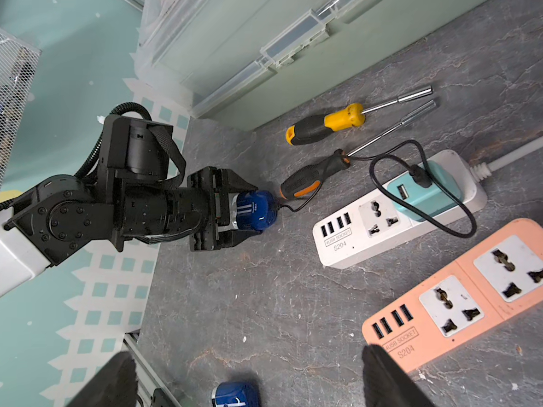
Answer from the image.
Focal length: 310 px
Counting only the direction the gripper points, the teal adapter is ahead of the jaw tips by 149 millimetres.
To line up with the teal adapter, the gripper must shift right.
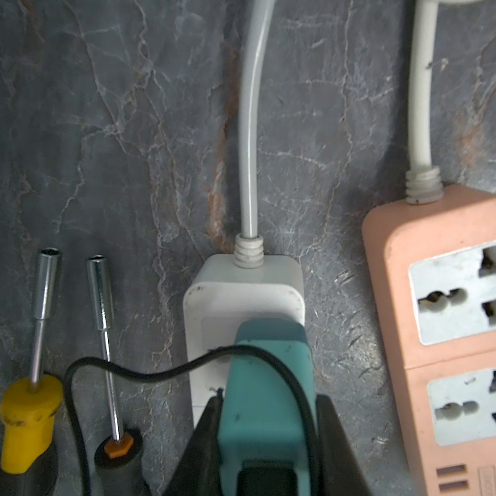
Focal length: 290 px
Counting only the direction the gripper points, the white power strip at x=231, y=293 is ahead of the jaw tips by 38 millimetres.
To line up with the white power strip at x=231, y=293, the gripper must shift left.
